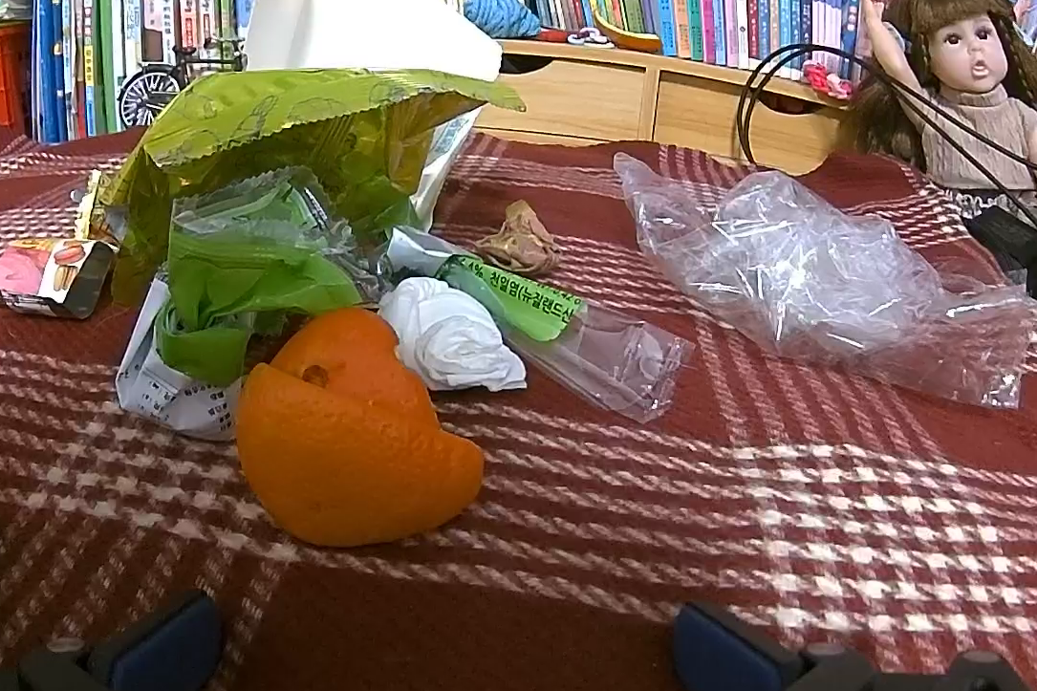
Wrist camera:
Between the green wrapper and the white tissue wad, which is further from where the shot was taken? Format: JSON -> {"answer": "white tissue wad"}
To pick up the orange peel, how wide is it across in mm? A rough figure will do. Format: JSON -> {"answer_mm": 49}
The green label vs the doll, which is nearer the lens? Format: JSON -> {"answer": "green label"}
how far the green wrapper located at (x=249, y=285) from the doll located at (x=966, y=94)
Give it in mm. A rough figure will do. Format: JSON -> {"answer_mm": 540}
